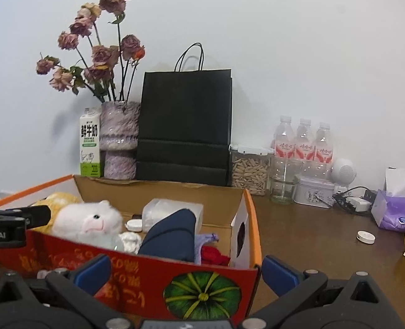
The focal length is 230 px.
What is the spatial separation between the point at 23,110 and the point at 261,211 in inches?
43.94

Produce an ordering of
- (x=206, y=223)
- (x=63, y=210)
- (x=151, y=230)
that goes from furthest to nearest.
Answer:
(x=206, y=223) > (x=151, y=230) > (x=63, y=210)

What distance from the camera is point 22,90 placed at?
84.1 centimetres

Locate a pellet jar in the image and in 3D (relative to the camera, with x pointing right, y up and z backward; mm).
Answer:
(251, 171), at (127, -18, -600)

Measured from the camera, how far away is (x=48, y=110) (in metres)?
0.825

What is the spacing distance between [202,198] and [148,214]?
0.314 feet

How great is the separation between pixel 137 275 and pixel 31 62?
3.861 feet

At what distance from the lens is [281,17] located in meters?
0.618

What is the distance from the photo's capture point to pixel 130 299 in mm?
163

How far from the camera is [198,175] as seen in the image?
2.024ft

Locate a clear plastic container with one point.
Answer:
[170, 209]

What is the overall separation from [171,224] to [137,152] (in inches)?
17.12

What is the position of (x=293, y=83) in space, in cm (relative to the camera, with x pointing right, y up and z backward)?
(27.9, 25.7, -64.8)

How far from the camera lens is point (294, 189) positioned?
563mm

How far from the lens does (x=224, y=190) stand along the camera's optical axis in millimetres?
369

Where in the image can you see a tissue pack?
[396,213]

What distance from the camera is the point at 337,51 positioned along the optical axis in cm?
59.8

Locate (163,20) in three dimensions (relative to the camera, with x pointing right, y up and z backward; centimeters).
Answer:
(-12.2, 51.2, -68.8)

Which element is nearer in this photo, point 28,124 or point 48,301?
point 48,301

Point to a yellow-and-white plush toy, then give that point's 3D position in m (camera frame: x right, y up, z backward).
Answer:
[90,221], at (-0.118, -0.058, -0.219)

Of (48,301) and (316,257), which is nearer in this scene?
(48,301)
